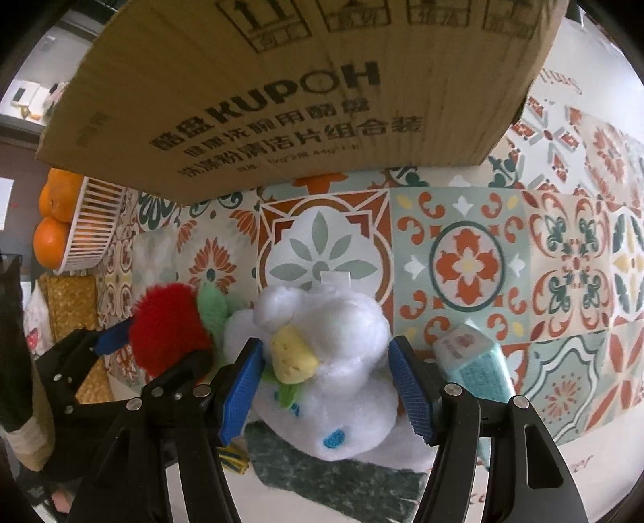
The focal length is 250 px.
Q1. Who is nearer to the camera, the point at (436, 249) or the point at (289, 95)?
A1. The point at (289, 95)

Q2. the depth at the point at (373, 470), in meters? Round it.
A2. 0.11 m

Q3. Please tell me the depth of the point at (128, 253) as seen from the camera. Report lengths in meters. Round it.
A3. 0.23 m

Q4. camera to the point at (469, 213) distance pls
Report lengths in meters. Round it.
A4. 0.13 m

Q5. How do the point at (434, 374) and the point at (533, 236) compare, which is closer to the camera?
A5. The point at (434, 374)

